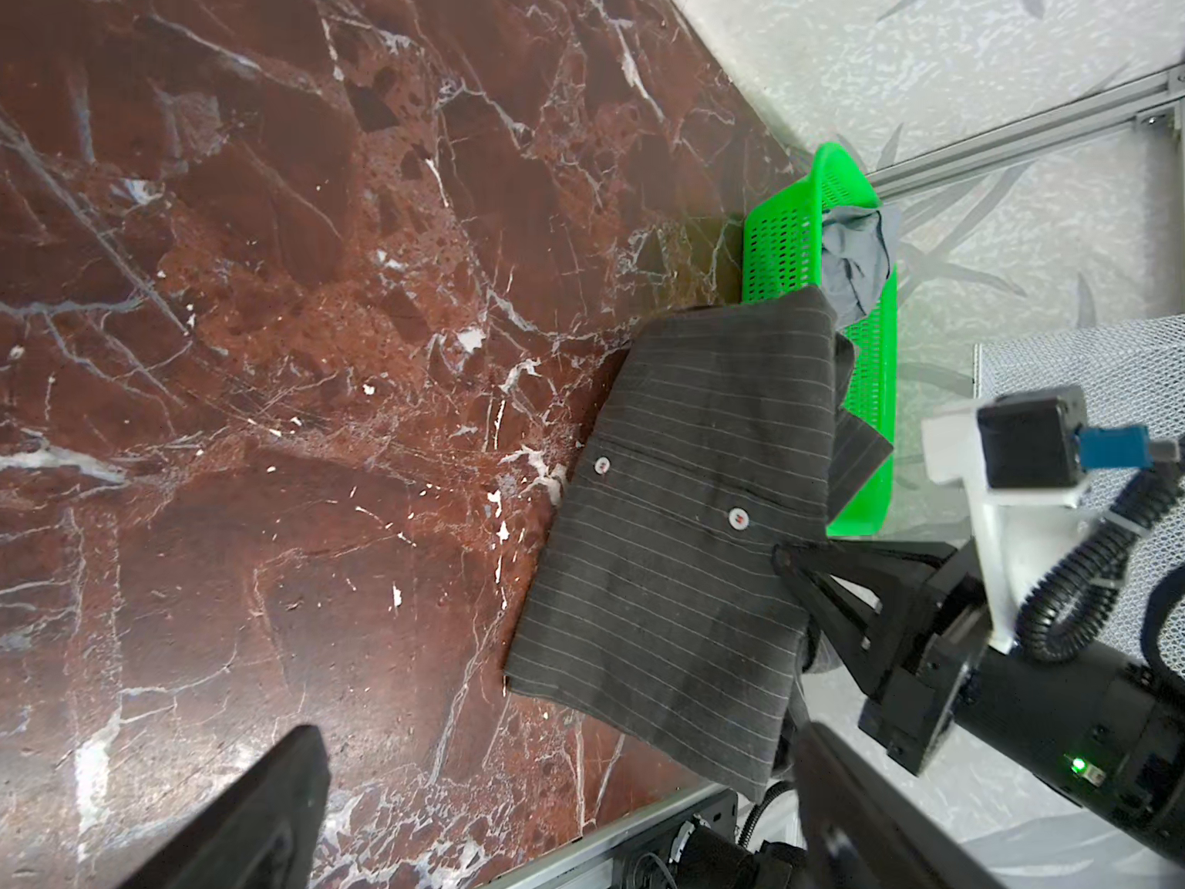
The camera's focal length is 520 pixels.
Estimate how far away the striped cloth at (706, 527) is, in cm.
30.7
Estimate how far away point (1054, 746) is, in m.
0.20
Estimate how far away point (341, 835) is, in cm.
28.5
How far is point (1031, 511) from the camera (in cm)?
19.6
